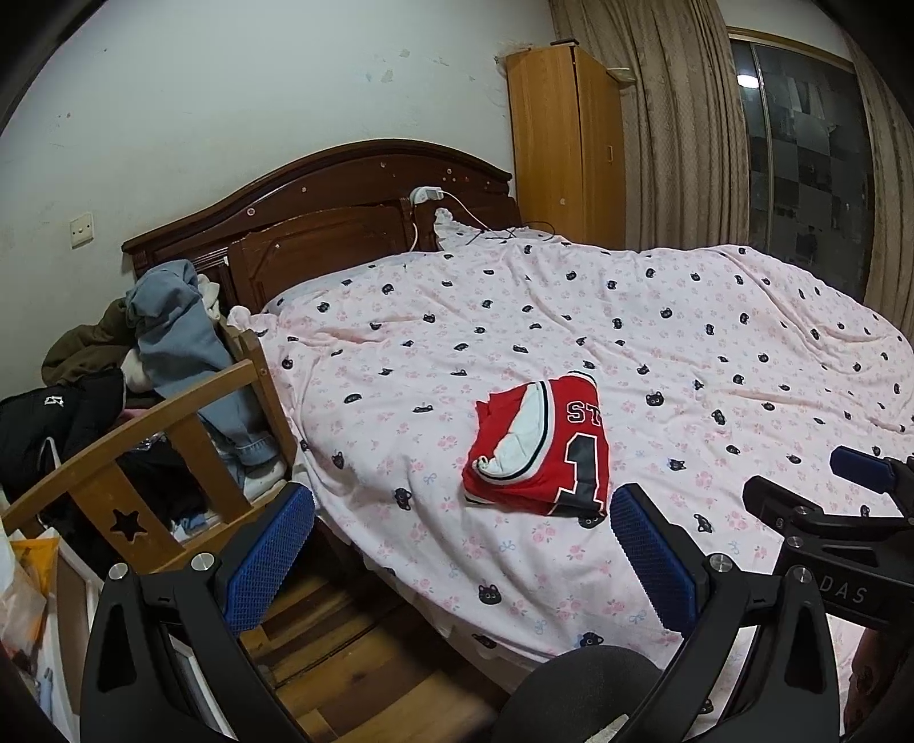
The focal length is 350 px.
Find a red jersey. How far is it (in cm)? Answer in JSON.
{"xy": [543, 449], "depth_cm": 36.9}
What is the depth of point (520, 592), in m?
0.300
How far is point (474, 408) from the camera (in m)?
0.510
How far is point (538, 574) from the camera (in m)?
0.298
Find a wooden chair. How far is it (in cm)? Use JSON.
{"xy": [208, 461], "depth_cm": 39.6}
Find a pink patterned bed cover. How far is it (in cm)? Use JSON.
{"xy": [629, 320], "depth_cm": 80.4}
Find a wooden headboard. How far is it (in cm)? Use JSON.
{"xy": [320, 195], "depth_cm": 99.2}
